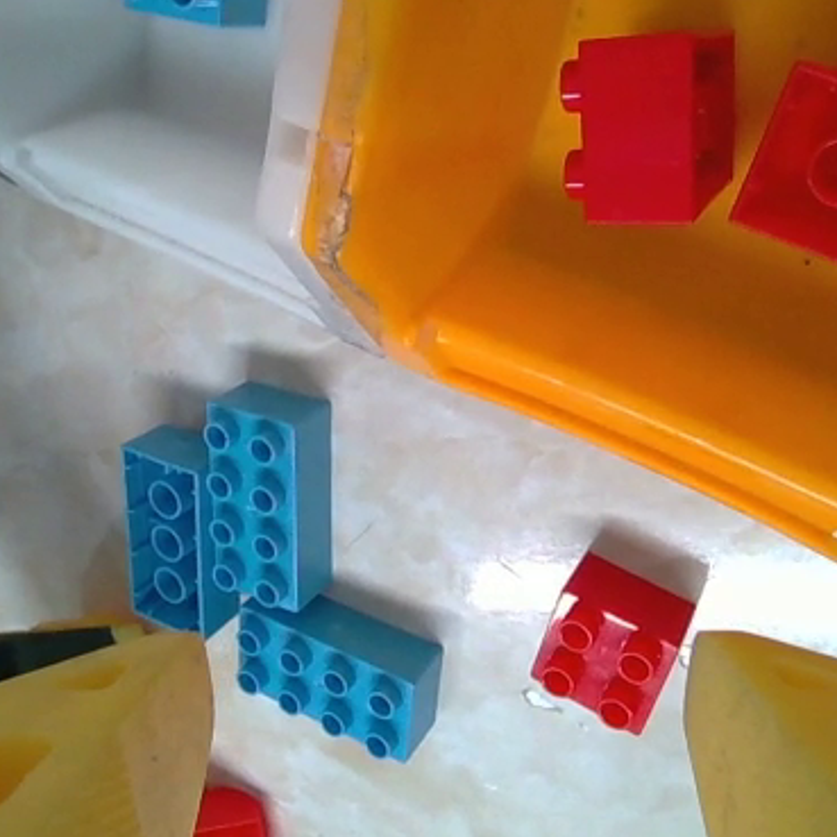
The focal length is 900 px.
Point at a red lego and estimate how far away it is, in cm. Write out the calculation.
Location: (652, 96)
Endpoints: (647, 37), (647, 223)
Size in pixels = 223 - 37 = 186 px
Real size ≈ 3.1 cm
Distance = focal length × real size / size in pixels = 900 × 3.1 / 186 = 15.0 cm
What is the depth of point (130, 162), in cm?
22.1
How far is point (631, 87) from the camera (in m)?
0.15
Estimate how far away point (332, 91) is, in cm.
14.5
